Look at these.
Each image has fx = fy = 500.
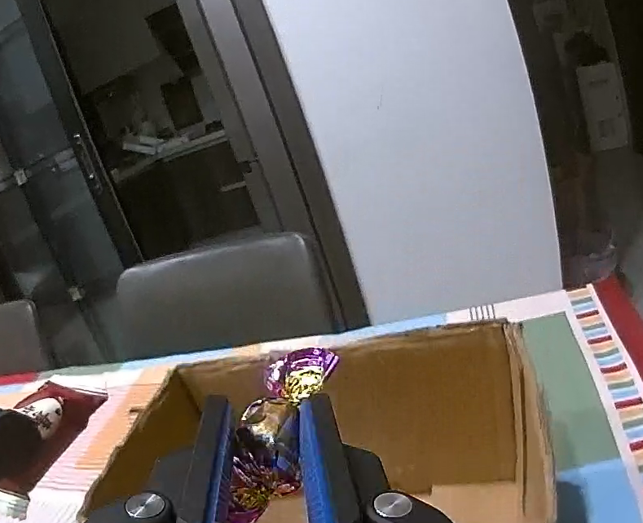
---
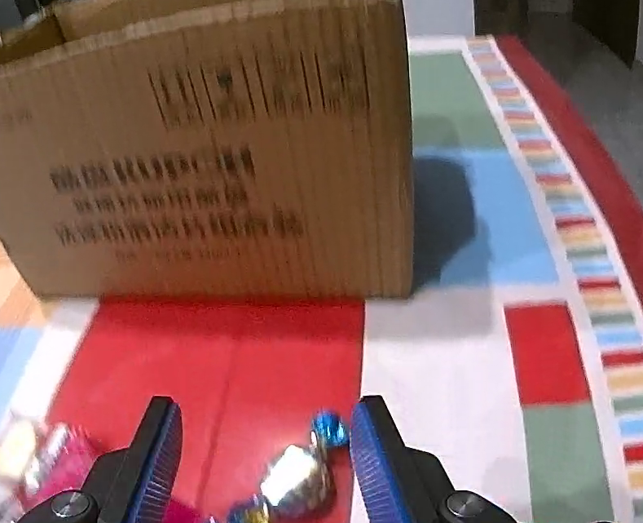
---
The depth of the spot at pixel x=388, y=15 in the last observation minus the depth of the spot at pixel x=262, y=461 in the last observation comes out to -43 mm.
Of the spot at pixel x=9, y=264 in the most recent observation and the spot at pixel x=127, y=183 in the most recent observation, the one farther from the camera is the spot at pixel x=9, y=264 in the most recent observation.
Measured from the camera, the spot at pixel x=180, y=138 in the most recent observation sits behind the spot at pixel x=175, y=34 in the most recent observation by 32 mm.
